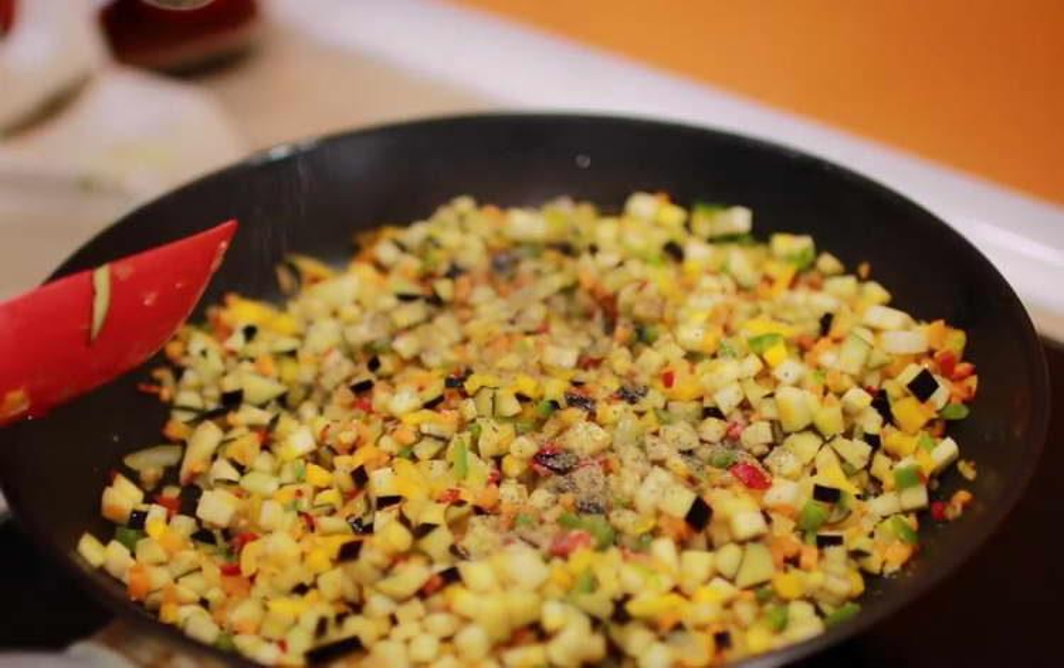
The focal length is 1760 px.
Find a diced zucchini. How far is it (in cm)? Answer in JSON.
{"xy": [200, 450], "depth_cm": 45.7}
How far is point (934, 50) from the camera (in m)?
0.581
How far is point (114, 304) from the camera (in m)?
0.413
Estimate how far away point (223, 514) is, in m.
0.437
